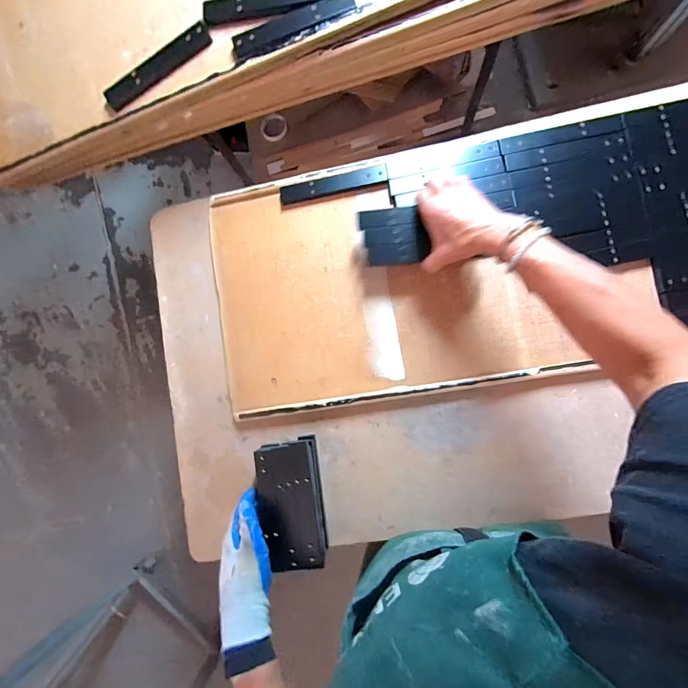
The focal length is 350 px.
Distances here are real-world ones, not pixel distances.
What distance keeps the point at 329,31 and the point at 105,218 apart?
1569 millimetres

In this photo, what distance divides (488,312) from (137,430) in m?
1.646

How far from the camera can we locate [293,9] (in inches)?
20.02

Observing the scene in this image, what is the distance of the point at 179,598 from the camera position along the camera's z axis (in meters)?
1.526

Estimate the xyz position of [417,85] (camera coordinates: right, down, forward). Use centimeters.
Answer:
(23.9, -83.8, 112.7)

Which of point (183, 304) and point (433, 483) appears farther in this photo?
point (183, 304)

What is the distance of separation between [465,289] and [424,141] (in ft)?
2.892

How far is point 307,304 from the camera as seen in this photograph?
23.93 inches

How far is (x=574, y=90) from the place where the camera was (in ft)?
4.352

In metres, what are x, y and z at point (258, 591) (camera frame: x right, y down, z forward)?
(-0.114, 0.330, 0.465)

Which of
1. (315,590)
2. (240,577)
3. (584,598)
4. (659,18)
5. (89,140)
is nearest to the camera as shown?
(584,598)

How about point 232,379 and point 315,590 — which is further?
point 315,590

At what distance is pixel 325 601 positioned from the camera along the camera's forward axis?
900 mm

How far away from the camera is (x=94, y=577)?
1522mm

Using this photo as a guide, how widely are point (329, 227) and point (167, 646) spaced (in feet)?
7.613

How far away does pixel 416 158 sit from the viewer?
597 mm

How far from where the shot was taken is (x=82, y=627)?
4.771 ft

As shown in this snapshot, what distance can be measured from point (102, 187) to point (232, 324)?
154.5 cm

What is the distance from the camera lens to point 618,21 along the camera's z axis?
114.3cm

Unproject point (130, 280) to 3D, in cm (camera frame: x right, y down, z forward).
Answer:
(-98.3, -29.3, 160.0)

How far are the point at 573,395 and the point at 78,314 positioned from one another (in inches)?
77.34

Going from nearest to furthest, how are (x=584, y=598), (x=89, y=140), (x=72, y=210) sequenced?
1. (x=584, y=598)
2. (x=89, y=140)
3. (x=72, y=210)

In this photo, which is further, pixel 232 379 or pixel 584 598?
pixel 232 379
